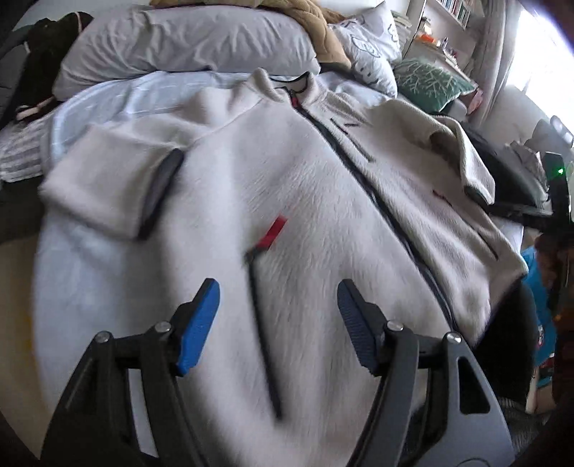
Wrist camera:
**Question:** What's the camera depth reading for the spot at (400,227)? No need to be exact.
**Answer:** Approximately 26 cm.

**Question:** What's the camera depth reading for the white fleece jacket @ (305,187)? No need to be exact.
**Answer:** Approximately 27 cm.

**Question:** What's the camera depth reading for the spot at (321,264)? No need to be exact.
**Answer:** Approximately 21 cm.

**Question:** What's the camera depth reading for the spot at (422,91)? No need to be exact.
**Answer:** Approximately 64 cm.

